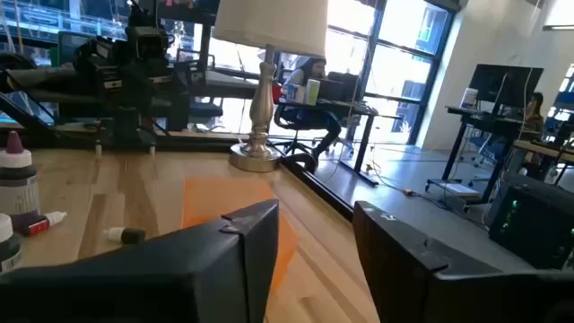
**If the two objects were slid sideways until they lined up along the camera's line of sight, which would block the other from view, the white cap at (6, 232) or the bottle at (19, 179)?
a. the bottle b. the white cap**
b. the white cap

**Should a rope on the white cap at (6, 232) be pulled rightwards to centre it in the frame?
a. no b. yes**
b. yes

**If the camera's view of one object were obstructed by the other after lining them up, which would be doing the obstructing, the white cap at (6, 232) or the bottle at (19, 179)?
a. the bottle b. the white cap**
b. the white cap

